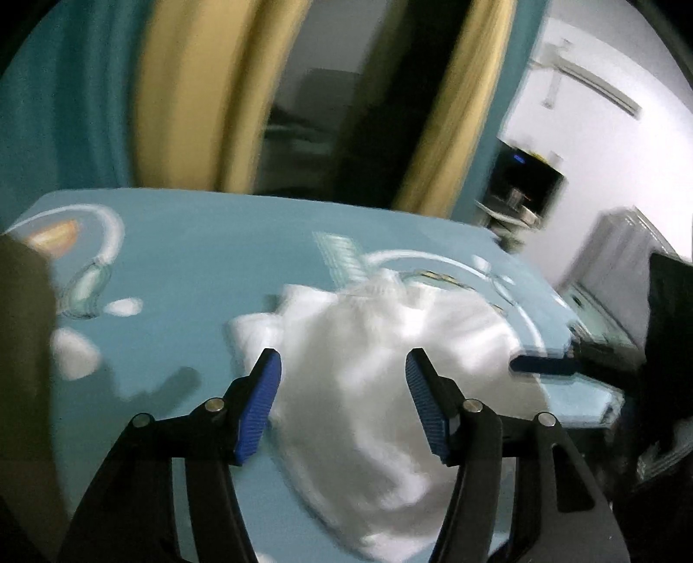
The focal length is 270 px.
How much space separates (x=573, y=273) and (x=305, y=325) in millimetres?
2125

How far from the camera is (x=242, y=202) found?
1.359 ft

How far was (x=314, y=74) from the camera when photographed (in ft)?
2.670

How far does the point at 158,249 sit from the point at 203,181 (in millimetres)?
245

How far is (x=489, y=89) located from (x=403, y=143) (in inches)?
17.25

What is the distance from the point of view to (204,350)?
0.197 meters

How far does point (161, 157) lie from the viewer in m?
0.373

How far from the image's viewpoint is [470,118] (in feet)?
2.474

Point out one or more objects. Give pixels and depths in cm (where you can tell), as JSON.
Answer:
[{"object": "white garment", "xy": [381, 368]}, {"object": "dark appliance", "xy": [529, 182], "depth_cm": 139.2}, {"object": "teal patterned table cover", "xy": [195, 260], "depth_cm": 27.5}]

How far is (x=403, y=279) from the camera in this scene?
37.3cm

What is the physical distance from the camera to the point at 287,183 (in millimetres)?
1107

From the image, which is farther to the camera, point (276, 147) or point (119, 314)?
point (276, 147)

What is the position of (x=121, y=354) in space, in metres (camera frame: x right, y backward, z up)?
(-0.185, -0.159, -0.059)

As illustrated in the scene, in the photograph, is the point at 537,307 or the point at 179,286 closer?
the point at 179,286

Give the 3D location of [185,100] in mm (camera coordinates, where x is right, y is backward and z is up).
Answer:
(-272, -317, 313)

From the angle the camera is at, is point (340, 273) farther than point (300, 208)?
No

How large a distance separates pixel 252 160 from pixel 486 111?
0.985 meters

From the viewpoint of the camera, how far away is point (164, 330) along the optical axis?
0.194 meters
